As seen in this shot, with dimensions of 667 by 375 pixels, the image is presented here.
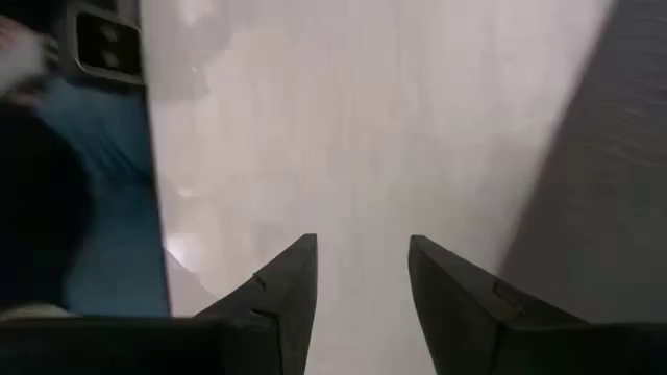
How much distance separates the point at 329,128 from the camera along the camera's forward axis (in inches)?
6.79

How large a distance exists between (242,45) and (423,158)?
13.0 centimetres

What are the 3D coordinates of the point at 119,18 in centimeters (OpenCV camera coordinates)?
(-15.0, -11.9, 23.2)

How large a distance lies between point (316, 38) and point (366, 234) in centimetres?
10.4

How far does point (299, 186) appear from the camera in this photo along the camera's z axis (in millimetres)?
183

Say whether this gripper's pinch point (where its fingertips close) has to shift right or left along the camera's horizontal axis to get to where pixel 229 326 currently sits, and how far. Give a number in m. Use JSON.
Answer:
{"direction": "left", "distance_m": 0.022}

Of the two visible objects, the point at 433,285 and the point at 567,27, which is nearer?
the point at 433,285

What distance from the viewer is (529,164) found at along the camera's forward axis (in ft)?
0.420

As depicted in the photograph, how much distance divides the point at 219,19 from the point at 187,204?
4.81 inches

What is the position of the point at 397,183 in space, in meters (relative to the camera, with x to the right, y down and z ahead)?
(0.029, -0.002, 0.155)

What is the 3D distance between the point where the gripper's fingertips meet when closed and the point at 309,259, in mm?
31

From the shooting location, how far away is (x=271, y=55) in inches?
7.48

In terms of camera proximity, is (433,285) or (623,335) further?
(433,285)

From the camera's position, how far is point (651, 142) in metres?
0.110

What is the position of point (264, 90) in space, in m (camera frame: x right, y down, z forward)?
(-0.041, -0.057, 0.193)

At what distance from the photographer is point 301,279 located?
0.241 ft

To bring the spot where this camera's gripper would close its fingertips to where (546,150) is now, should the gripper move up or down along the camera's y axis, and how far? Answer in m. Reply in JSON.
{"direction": "up", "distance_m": 0.033}

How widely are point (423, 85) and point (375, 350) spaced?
126mm

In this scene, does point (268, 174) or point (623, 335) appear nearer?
point (623, 335)

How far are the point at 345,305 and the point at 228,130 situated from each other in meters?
0.125

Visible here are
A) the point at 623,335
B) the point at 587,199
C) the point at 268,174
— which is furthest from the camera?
the point at 268,174

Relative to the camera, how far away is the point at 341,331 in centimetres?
17.2

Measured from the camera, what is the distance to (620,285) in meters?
0.115

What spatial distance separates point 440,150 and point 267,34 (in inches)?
4.68

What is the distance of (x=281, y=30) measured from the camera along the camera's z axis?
18.6 centimetres

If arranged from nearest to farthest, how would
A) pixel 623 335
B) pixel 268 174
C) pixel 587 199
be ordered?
pixel 623 335
pixel 587 199
pixel 268 174

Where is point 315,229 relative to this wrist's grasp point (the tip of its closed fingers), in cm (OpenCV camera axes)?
(-2.1, 0.3, 7.0)
